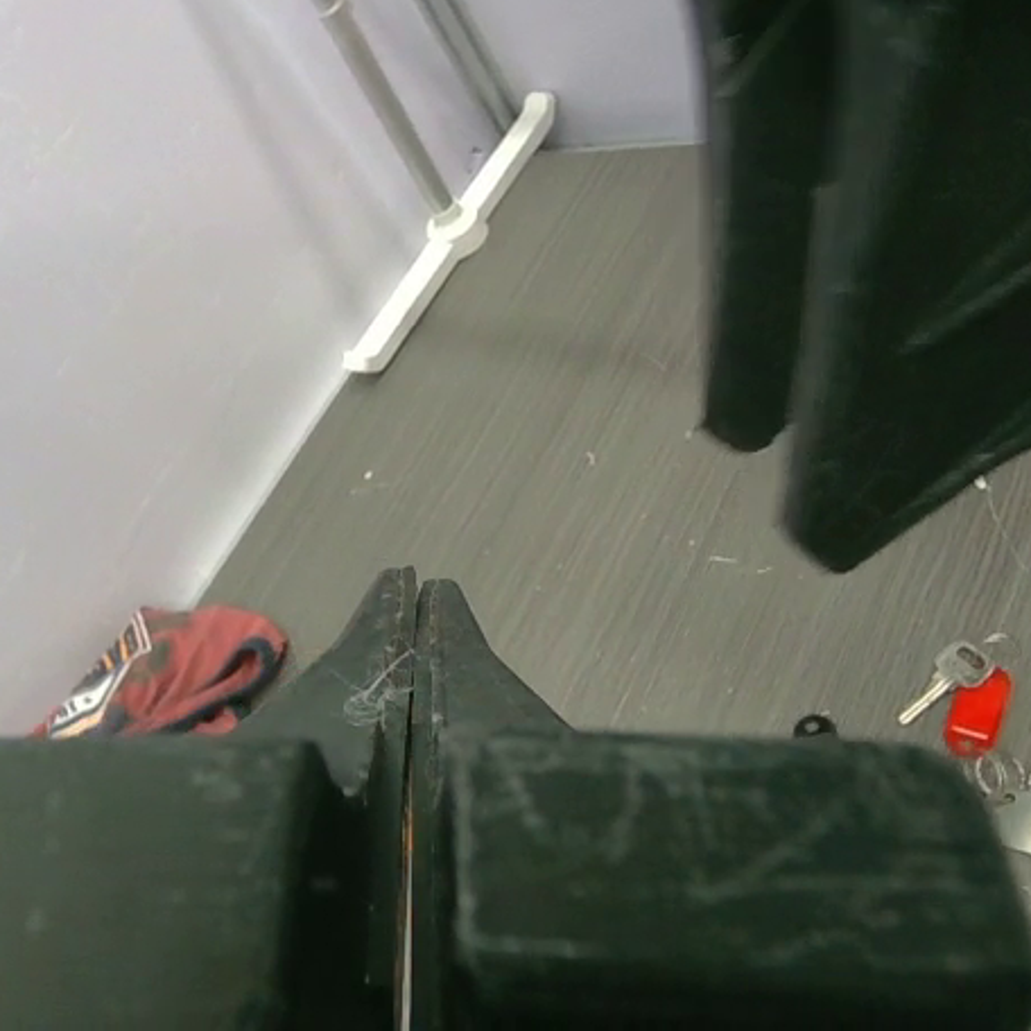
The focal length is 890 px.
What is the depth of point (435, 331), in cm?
83.2
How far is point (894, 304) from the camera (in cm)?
11.3
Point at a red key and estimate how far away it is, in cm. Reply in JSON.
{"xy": [977, 708], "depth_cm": 42.4}
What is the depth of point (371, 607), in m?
0.127
